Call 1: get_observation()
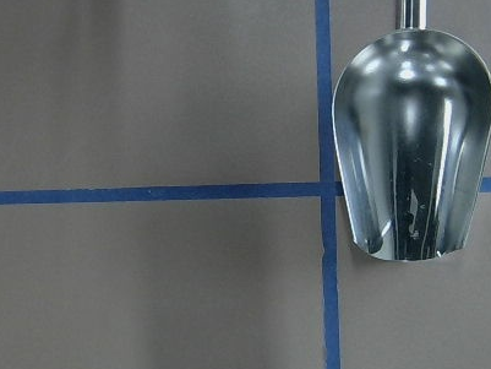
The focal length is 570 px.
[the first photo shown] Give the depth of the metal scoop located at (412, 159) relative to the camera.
Looking through the camera, the metal scoop located at (412, 159) is about 0.362 m away.
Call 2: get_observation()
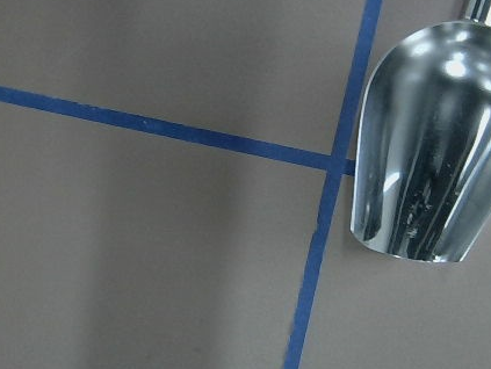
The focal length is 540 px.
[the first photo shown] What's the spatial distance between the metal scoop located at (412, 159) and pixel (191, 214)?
Taking depth into account, the metal scoop located at (412, 159) and pixel (191, 214) are 0.155 m apart.
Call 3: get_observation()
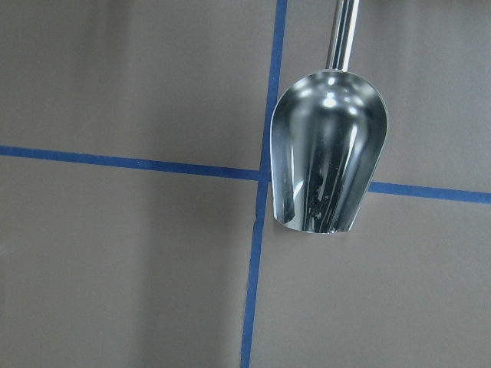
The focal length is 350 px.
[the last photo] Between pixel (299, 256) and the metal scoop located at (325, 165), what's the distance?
Between pixel (299, 256) and the metal scoop located at (325, 165), the distance is 0.096 m.
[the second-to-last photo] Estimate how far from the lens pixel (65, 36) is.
The camera is separated from pixel (65, 36) by 0.351 m.
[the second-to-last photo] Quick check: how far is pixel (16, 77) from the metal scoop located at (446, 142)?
The direct distance between pixel (16, 77) and the metal scoop located at (446, 142) works out to 0.275 m.
